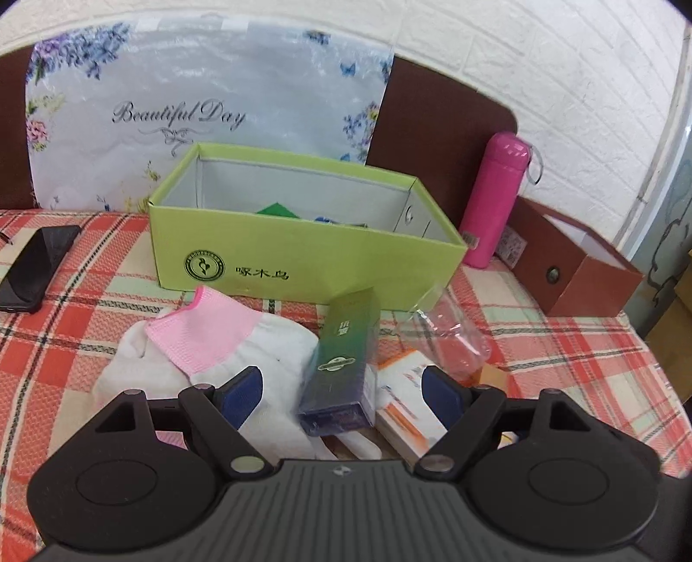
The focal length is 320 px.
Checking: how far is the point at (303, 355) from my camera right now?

0.215 m

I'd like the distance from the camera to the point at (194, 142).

0.326 m

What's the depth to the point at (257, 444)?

0.138 m

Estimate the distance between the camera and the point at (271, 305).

0.286 m

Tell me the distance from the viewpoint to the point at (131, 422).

0.077 m

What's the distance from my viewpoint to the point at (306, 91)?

0.313 m

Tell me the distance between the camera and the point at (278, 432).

0.142 m

